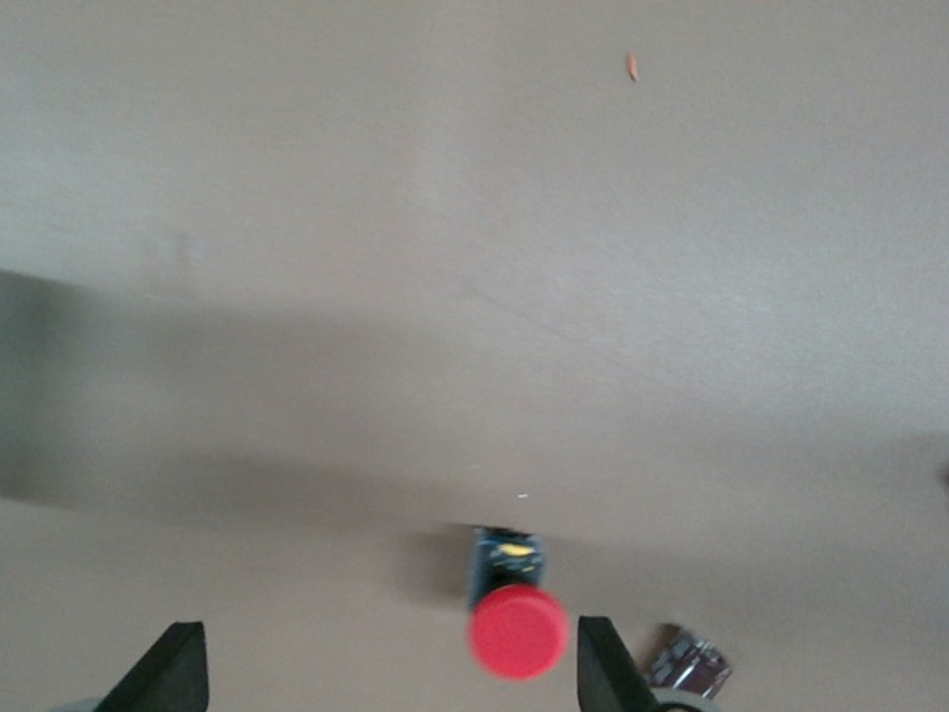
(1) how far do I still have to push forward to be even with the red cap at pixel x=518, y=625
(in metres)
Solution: 0.075 metres
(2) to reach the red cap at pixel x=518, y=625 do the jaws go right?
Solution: yes
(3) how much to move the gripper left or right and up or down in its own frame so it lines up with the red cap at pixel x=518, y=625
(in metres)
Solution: 0.042 metres right and 0.033 metres down
